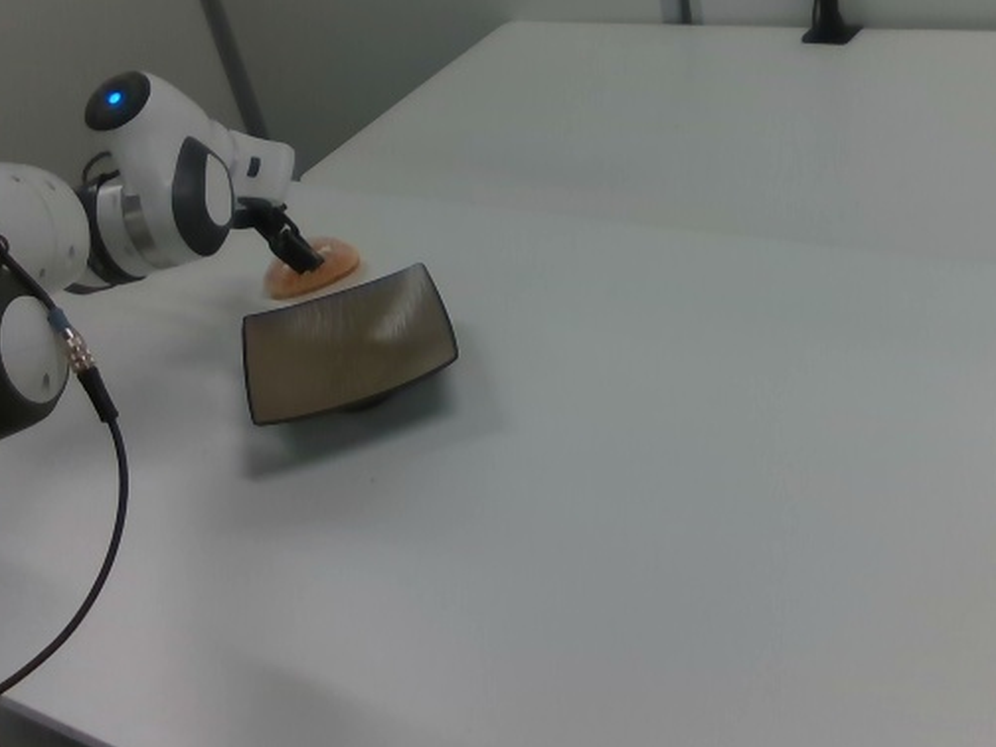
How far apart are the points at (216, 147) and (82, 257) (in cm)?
30.2
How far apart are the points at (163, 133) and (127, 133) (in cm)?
3.1
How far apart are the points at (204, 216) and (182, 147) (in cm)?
7.1
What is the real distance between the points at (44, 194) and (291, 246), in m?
0.44
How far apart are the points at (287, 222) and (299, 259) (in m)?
0.04
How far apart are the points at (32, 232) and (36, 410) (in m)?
0.16
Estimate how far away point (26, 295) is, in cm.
75.9
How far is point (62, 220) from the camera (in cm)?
88.5
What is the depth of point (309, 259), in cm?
134.4
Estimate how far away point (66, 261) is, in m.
0.89
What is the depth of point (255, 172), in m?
1.22
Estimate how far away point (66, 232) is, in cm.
88.8
